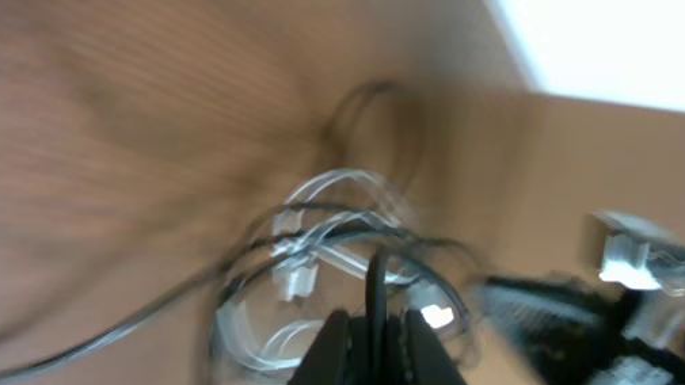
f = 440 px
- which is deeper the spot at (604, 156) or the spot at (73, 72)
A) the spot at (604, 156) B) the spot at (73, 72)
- A)
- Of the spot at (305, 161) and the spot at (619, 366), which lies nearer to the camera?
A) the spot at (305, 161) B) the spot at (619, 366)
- B)
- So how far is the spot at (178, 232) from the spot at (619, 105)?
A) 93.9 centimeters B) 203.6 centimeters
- A)
